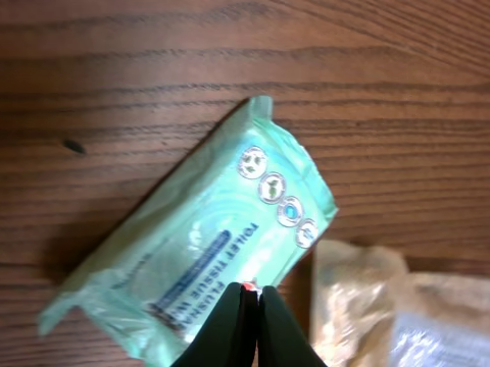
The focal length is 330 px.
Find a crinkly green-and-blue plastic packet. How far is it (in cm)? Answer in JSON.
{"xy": [235, 215], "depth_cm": 14.0}
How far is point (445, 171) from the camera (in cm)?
22.5
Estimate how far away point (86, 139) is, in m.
0.13
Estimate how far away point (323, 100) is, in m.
0.17
